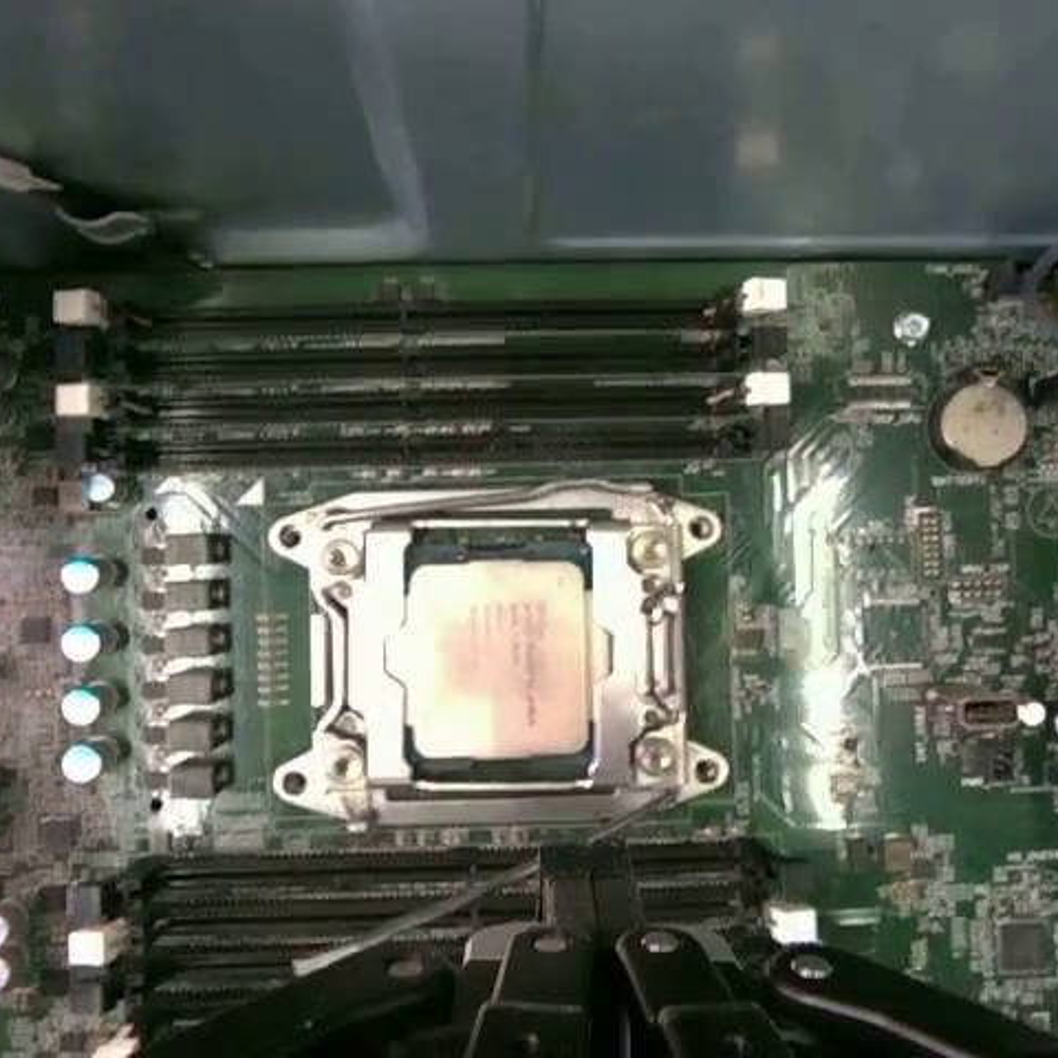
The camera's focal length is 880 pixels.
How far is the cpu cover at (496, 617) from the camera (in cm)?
19.8
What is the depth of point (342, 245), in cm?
20.0
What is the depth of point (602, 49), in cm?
12.4
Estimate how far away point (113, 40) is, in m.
0.12
